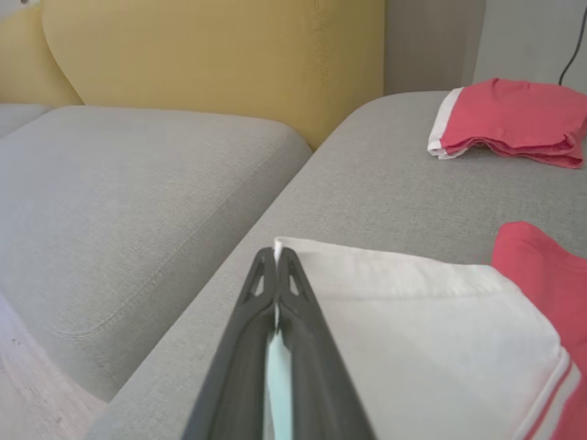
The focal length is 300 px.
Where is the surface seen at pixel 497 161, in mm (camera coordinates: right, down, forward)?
(225, -64, 340)

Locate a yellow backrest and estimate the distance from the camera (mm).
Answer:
(214, 55), 645 mm

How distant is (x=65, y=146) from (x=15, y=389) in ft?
2.015

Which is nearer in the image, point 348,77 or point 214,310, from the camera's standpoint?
point 214,310

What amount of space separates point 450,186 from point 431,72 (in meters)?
0.553

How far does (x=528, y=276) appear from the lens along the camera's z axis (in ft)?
0.673

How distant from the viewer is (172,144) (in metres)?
0.574

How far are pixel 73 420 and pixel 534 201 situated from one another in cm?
88.1

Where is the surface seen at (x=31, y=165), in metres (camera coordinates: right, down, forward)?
(-0.618, -0.131, 0.655)

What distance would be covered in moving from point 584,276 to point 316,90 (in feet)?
1.666

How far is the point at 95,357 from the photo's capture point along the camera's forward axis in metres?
0.338

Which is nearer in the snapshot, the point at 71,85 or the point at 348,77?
the point at 348,77

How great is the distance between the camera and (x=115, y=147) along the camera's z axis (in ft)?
2.011

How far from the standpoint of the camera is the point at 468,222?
28.2cm

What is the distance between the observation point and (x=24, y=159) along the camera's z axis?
0.696 m

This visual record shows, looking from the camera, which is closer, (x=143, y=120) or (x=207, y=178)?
(x=207, y=178)

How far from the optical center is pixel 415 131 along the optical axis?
425 millimetres

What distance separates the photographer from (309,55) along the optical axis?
55.3 centimetres
